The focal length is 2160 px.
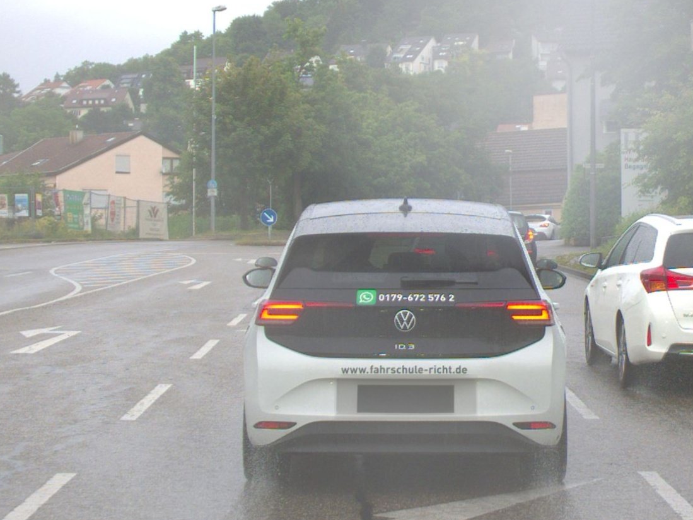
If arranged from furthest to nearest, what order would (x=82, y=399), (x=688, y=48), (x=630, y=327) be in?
1. (x=688, y=48)
2. (x=630, y=327)
3. (x=82, y=399)

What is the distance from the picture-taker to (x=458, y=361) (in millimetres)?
10960

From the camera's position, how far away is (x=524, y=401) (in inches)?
426

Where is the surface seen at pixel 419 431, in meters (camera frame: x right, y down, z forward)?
(0.37, 0.85, 10.79)

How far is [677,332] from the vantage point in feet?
54.9

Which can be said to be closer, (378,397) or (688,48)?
(378,397)

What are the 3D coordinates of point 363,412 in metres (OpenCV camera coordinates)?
(0.08, 0.74, 10.62)

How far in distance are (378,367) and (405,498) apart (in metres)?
0.70

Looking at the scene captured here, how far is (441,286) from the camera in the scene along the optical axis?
35.8 feet

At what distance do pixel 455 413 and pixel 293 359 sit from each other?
87cm

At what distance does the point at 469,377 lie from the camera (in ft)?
35.5

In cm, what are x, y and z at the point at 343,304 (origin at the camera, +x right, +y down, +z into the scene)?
(-1, 22, 1091)

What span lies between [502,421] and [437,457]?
368mm

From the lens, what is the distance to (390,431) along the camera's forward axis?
1081cm

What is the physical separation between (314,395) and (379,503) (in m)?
0.63

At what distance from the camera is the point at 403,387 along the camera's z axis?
10776 mm

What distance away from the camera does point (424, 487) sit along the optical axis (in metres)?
10.9

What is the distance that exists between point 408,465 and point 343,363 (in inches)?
23.7

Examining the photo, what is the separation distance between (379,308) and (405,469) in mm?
815

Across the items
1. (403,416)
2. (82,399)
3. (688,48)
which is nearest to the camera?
(403,416)

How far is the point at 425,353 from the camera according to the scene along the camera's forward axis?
428 inches

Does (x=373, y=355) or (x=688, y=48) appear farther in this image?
(x=688, y=48)
